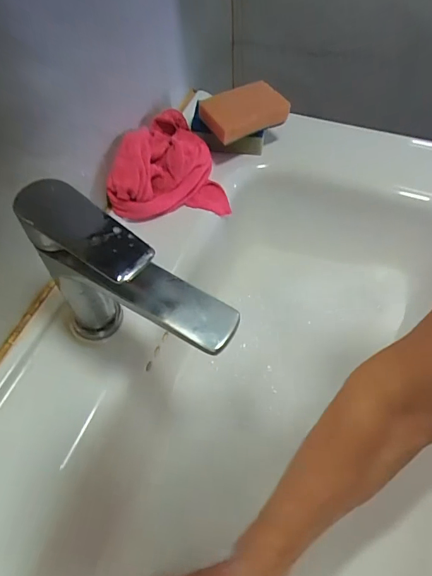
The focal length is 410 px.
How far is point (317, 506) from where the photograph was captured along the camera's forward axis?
328 millimetres

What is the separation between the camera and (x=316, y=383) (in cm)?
49.0

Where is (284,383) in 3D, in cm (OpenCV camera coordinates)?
(8.2, 11.4, 49.3)

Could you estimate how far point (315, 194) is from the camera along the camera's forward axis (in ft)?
1.92

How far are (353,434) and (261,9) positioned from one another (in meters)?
0.66

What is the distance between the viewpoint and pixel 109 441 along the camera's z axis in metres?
0.45

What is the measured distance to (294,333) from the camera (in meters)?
0.54

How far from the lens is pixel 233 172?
1.856ft

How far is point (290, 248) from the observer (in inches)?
23.88

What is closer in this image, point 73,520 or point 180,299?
point 180,299

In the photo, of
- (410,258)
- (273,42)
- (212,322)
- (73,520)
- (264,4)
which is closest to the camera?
(212,322)

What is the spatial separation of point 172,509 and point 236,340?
204mm

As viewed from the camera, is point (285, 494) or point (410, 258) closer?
point (285, 494)

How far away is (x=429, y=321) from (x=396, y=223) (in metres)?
0.30

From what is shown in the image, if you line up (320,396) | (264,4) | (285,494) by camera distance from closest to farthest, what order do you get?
(285,494), (320,396), (264,4)

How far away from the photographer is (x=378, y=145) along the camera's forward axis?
1.840 feet

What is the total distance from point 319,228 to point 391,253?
10.3 centimetres

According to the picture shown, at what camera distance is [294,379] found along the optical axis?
0.49 metres

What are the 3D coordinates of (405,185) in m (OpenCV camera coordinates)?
(0.249, -0.135, 0.541)

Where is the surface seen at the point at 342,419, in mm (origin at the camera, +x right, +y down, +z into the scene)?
(98, 102, 319)

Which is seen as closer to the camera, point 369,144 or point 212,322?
point 212,322

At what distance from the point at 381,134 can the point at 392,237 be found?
0.14 metres

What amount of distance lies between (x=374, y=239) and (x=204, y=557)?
43.7 centimetres
